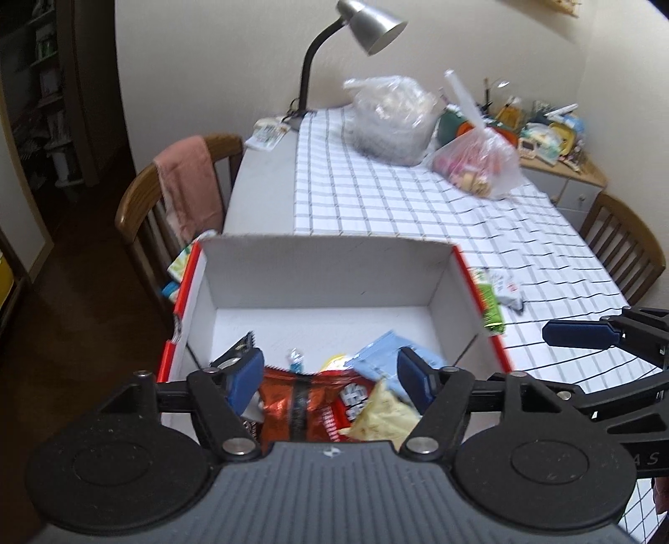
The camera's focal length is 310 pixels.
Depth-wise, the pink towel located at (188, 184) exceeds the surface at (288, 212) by 13.9 cm.
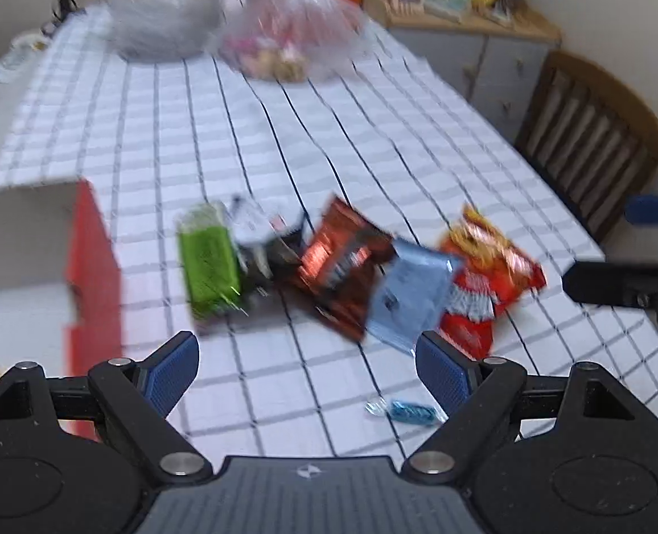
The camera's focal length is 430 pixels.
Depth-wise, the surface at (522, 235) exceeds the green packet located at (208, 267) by 10.0 cm.
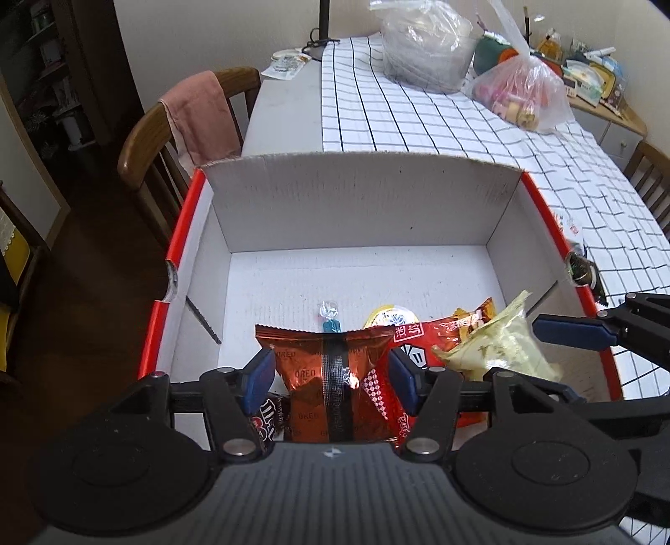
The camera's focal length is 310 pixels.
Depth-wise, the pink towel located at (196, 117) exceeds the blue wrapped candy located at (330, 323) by 28.2 cm.
